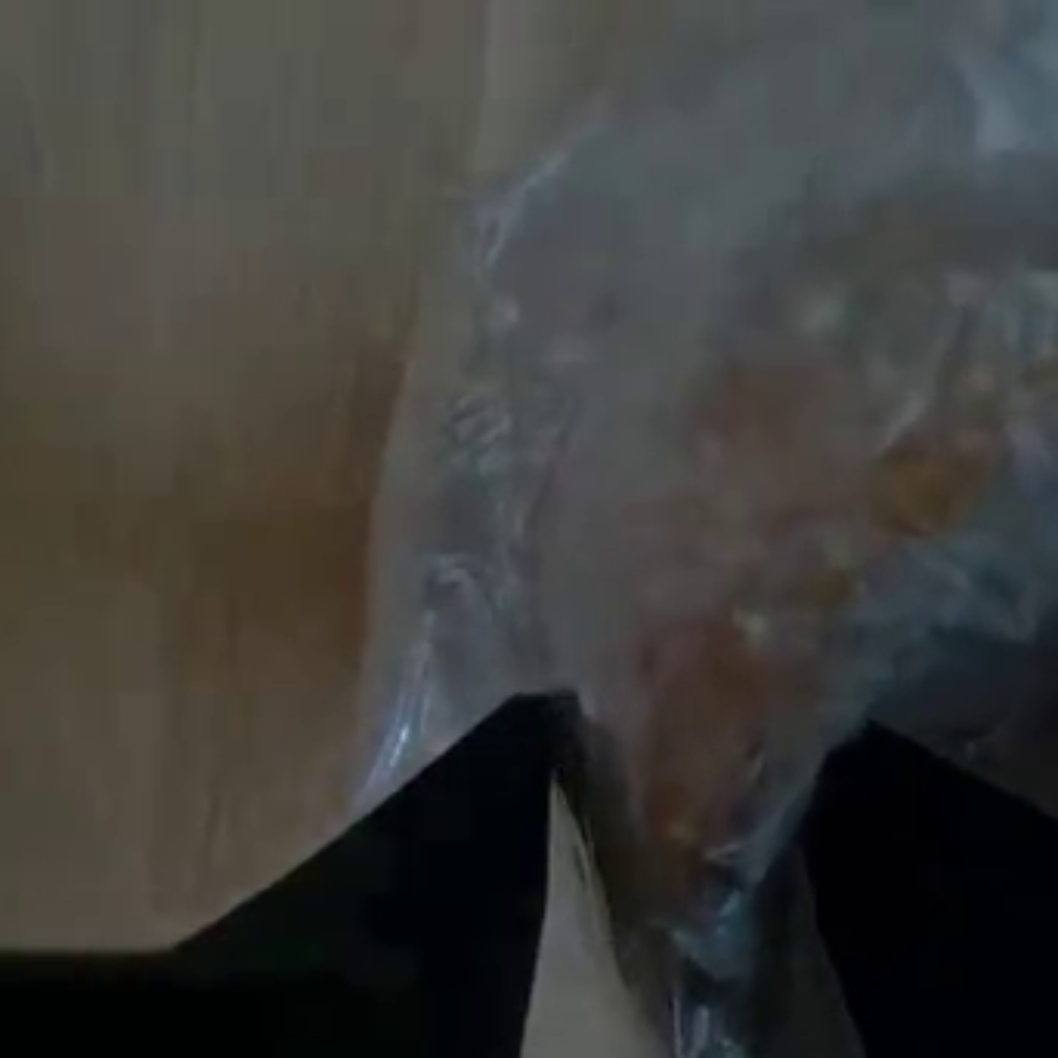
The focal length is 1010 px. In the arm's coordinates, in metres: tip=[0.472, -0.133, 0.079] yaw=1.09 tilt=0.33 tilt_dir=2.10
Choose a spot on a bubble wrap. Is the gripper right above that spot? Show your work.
Bubble wrap: at (669, 812)
Spot straight below the gripper: (670, 738)
Gap right in the picture: about -0.003 m
Gap up in the picture: about -0.006 m
Picture right, in the arm's axes = (cos(yaw), sin(yaw)) = (cos(1.09), sin(1.09)) = (0.462, 0.887)
Picture up, in the arm's axes = (-sin(yaw), cos(yaw)) = (-0.887, 0.462)
Move = gap right * picture right + gap up * picture up = -0.003 * (0.462, 0.887) + (-0.006) * (-0.887, 0.462) = (0.004, -0.005) m
New position = tip + move = (0.472, -0.133) + (0.004, -0.005) = (0.476, -0.138) m
Length of the move = sqrt(0.004^2 + (-0.005)^2) = 0.006 m
Lined up (within 0.02 m)? 0.006 < 0.02, so yes
